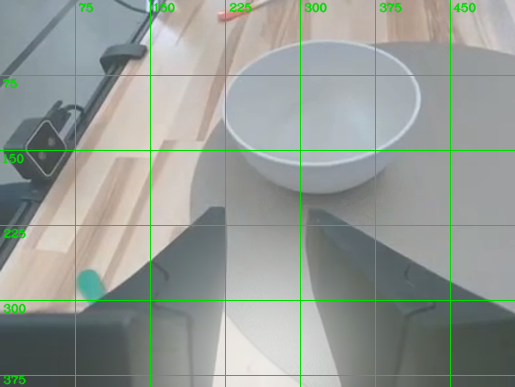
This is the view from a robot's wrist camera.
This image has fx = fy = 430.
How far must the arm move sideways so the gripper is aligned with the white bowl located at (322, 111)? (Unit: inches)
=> 3.2 inches right
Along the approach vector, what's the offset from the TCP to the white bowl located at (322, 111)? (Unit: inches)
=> 12.1 inches
